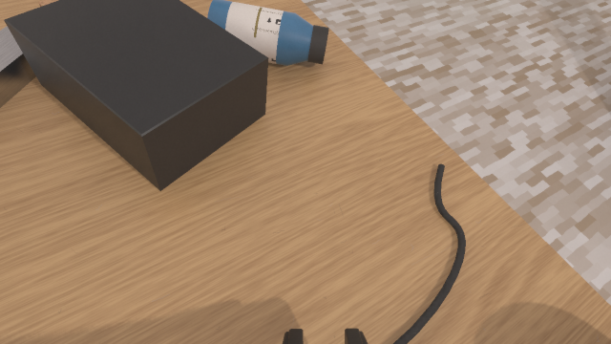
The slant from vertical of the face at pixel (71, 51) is 90 deg.
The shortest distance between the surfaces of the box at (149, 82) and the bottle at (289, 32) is 11 mm.
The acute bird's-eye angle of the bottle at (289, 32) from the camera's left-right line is 7 deg.
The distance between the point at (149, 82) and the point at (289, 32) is 123 mm.
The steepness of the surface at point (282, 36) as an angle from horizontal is 52 deg.
